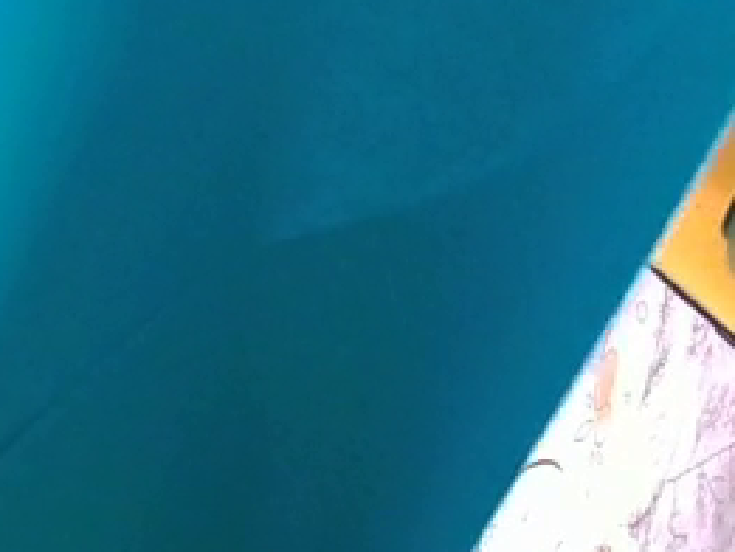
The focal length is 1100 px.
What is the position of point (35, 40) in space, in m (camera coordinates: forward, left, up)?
(0.061, 0.019, 0.013)

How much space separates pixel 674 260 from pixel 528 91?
2.90 inches

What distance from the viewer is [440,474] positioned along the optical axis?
7.0 centimetres

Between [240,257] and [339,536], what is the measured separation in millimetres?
21

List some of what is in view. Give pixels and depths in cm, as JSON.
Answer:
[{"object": "paper plane", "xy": [268, 150], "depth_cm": 7.0}]

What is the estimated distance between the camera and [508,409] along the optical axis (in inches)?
2.66

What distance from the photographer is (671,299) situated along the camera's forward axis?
252 mm

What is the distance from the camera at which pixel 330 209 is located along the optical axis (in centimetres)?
7.1

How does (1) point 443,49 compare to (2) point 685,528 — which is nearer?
(1) point 443,49

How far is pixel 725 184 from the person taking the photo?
126mm

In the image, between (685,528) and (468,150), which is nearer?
(468,150)

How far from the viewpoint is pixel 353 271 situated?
7.1cm

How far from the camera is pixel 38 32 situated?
2.40 inches

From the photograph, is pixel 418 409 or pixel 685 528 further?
pixel 685 528

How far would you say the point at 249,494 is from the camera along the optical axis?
0.077 metres

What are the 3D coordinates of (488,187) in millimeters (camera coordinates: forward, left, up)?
(68, -7, 5)

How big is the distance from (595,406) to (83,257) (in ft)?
0.503
